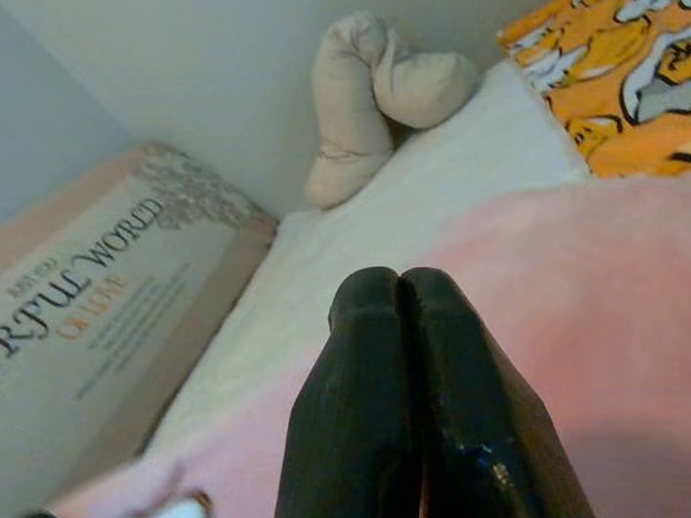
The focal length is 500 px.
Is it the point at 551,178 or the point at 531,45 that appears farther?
the point at 531,45

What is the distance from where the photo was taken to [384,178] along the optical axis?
1.05 meters

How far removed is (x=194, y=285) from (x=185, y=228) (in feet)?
0.58

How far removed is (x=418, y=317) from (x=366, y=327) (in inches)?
0.44

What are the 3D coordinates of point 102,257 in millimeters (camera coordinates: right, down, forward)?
(-514, -3, 1043)

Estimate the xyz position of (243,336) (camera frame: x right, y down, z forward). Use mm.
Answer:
(-195, 147, 945)

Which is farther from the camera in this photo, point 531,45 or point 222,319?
point 222,319

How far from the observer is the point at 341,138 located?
111.4 cm

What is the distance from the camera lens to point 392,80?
1.04 metres

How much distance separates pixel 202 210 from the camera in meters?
1.29

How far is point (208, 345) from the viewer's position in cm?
106.1

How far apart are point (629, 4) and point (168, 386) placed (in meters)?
1.04

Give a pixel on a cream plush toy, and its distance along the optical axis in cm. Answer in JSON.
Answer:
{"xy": [375, 91], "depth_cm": 107.4}

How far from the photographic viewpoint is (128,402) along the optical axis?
0.89 meters

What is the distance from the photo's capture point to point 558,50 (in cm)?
81.4

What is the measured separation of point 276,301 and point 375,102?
50.0cm

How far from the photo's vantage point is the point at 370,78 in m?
1.06

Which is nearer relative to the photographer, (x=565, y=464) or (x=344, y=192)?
(x=565, y=464)
